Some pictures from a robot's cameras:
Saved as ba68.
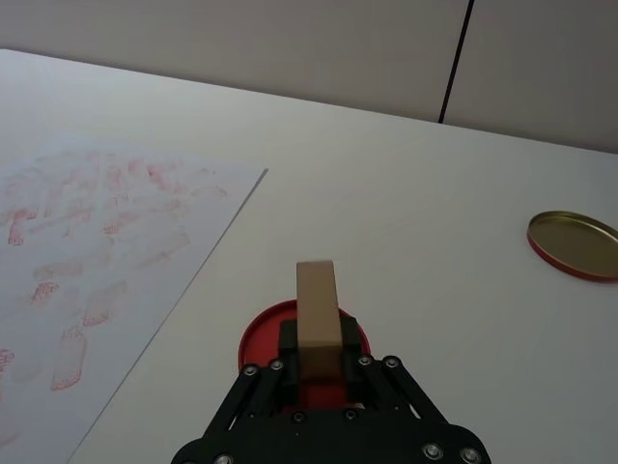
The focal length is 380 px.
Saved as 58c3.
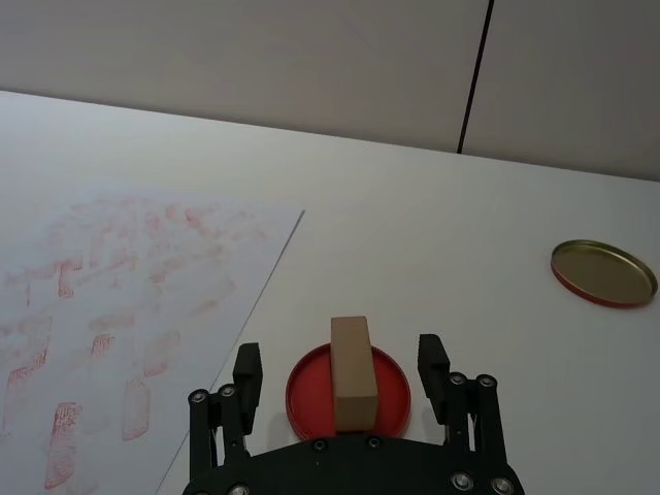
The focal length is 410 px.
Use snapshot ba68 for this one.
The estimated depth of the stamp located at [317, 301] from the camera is 16.4 centimeters.
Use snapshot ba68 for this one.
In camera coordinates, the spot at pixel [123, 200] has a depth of 27.3 centimeters.
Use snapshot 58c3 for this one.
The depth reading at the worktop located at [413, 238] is 31.9 centimeters.
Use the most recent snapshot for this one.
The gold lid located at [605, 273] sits 29.0 centimeters from the camera.
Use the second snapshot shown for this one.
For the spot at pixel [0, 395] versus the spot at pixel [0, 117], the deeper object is the spot at pixel [0, 117].
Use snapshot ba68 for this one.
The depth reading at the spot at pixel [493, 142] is 36.8 centimeters.
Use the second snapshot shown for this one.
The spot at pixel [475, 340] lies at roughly 24.8 centimeters from the camera.
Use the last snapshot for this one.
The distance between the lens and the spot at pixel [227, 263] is 28.9 centimeters.
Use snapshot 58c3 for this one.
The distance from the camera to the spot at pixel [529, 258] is 30.3 centimeters.
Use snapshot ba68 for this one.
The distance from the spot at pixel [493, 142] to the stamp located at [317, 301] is 29.4 centimeters.
